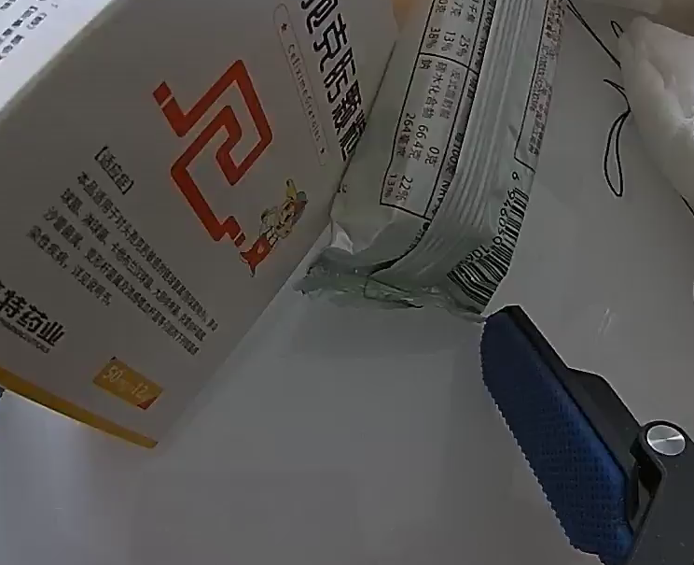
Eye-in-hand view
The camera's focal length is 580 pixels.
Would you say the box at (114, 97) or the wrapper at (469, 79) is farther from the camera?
wrapper
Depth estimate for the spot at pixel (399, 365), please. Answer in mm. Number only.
122
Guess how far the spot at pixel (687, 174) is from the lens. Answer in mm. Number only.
133
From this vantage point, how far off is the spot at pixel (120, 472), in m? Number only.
0.104
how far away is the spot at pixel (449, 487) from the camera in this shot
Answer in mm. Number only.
113
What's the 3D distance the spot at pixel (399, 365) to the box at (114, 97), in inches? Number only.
3.3
